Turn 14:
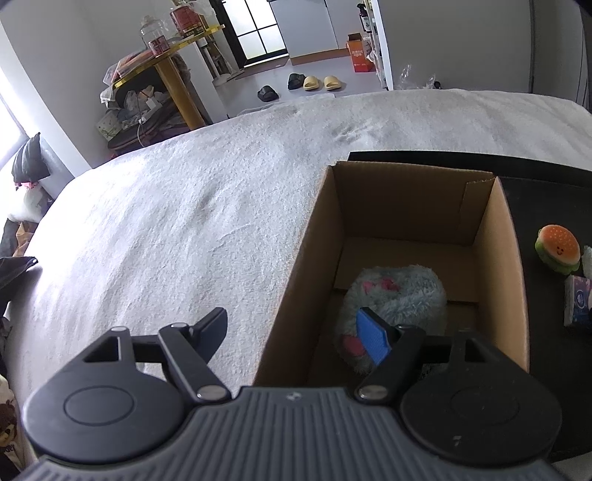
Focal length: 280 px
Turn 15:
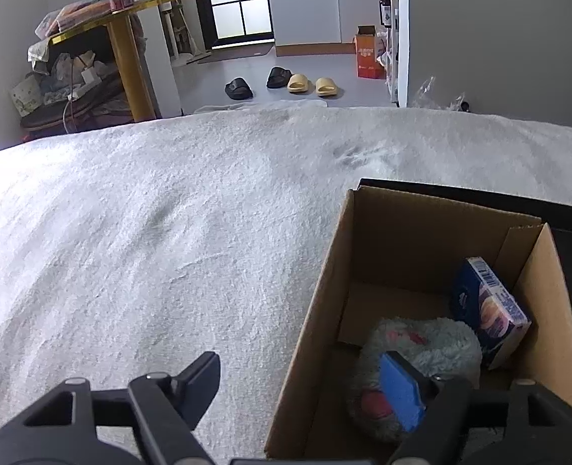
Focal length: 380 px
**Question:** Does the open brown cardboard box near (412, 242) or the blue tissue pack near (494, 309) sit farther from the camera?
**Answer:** The open brown cardboard box.

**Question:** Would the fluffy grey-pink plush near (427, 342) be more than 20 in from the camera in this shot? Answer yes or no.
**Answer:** No.

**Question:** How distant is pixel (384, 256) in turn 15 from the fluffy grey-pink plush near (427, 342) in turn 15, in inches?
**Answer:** 4 in.

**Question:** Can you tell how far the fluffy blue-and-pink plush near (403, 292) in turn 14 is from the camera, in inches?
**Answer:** 7 in.

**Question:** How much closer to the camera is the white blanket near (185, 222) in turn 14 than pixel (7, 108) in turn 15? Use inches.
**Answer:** 28 in.

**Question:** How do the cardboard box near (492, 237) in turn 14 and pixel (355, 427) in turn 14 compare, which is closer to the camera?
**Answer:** Pixel (355, 427) in turn 14.

